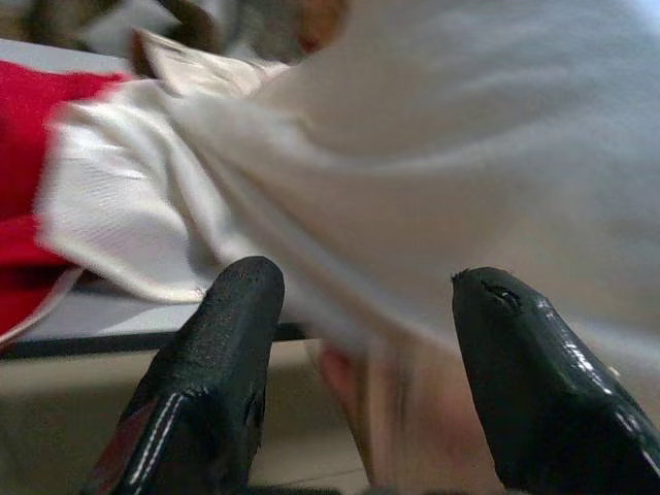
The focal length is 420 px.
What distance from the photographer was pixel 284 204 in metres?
0.233

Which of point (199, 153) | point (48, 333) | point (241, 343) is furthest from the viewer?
point (199, 153)

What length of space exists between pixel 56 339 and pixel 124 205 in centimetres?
7.6

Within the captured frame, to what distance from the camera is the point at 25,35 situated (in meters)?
0.844

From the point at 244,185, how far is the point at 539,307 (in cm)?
20.3

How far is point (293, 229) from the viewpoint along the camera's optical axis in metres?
0.230

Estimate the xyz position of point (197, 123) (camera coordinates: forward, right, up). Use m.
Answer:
(0.283, -0.093, 0.087)

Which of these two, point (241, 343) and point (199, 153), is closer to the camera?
point (241, 343)

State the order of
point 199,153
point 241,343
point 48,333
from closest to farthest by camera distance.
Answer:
1. point 241,343
2. point 48,333
3. point 199,153

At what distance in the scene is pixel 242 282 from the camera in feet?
0.273

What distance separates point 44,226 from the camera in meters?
0.201

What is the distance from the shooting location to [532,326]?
2.79 inches

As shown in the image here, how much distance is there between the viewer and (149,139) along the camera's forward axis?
0.867 ft

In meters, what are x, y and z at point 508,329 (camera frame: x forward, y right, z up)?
(0.074, 0.031, -0.014)

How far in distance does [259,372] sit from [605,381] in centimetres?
5.6

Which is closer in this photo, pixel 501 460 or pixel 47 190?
pixel 501 460

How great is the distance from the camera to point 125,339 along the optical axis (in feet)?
0.670

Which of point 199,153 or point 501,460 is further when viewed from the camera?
point 199,153

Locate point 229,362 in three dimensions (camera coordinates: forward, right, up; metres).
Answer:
(0.063, -0.016, -0.017)

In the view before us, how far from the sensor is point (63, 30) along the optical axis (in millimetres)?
879

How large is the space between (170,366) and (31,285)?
7.22 inches

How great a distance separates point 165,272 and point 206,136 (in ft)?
0.321

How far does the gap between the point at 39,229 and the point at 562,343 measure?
23.0 cm
